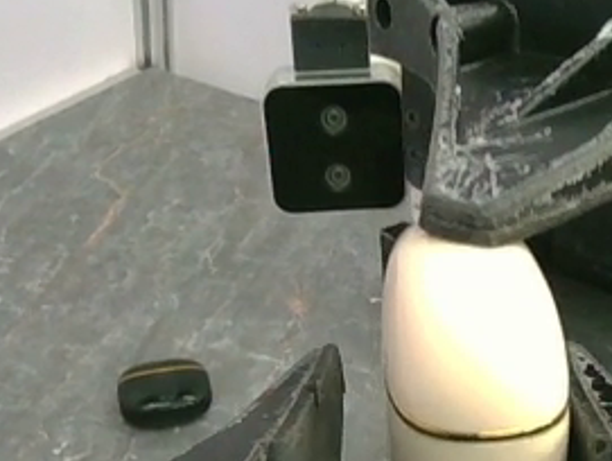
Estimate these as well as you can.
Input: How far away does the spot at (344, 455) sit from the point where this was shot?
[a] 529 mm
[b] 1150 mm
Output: a
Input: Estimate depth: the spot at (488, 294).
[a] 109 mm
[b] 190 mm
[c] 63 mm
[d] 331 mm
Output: a
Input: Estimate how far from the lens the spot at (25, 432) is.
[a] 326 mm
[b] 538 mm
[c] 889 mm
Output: b
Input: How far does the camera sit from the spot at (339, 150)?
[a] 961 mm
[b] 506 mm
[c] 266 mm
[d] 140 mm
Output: c
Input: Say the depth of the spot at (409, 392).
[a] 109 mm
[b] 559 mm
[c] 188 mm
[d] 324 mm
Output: a
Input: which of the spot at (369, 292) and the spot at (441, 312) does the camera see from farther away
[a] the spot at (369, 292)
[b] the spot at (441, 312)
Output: a
